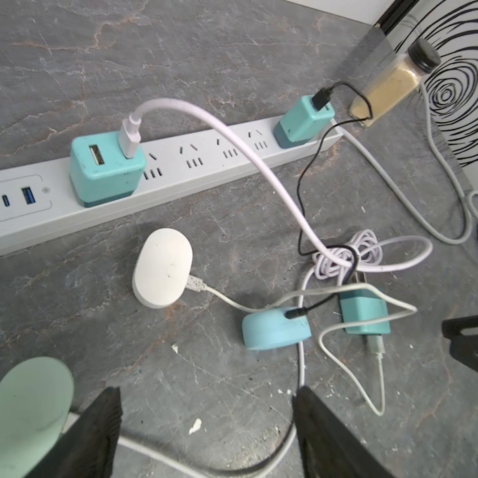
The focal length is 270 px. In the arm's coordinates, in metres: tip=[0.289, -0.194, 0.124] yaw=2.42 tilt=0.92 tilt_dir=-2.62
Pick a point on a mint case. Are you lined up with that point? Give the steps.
Mint case: at (19, 417)
Spot straight below the gripper: (142, 375)
Offset right in the picture ≈ -0.070 m
Offset up in the picture ≈ -0.018 m
Picture right, in the arm's axes = (cos(yaw), sin(yaw)) = (cos(2.42), sin(2.42)) = (-0.751, 0.661)
Picture up, in the arm's axes = (-sin(yaw), cos(yaw)) = (-0.661, -0.751)
Move = offset right · picture right + offset up · picture up = -0.070 · (-0.751, 0.661) + (-0.018) · (-0.661, -0.751) = (0.064, -0.033) m
Target = tip + move = (0.289, -0.194) + (0.064, -0.033) = (0.353, -0.227) m
Distance to move = √(0.064² + (-0.033)²) = 0.072 m
Lined up (within 0.02 m)? 0.072 ≥ 0.02, so no
